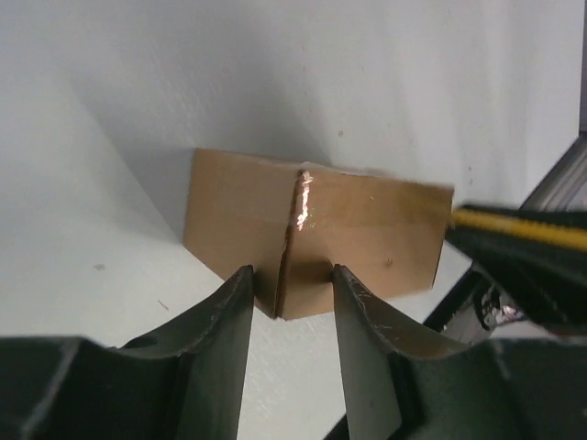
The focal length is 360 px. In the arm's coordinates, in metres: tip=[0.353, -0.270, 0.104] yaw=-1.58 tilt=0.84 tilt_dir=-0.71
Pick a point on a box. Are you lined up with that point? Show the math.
Box: at (288, 219)
Spot straight below the gripper: (292, 265)
Offset right in the image ≈ -0.006 m
Offset up in the image ≈ 0.022 m
Image right, in the arm's axes = (cos(yaw), sin(yaw)) = (cos(-1.58), sin(-1.58)) = (-0.009, -1.000)
Image up, in the arm's axes = (-sin(yaw), cos(yaw)) = (1.000, -0.009)
Move = offset right × image right + offset up × image up = -0.006 × (-0.009, -1.000) + 0.022 × (1.000, -0.009) = (0.022, 0.006) m
Goal = tip + move = (0.353, -0.270) + (0.022, 0.006) = (0.375, -0.264) m
Distance to move = √(0.022² + 0.006²) = 0.023 m
Lined up (within 0.02 m)? 0.023 ≥ 0.02, so no
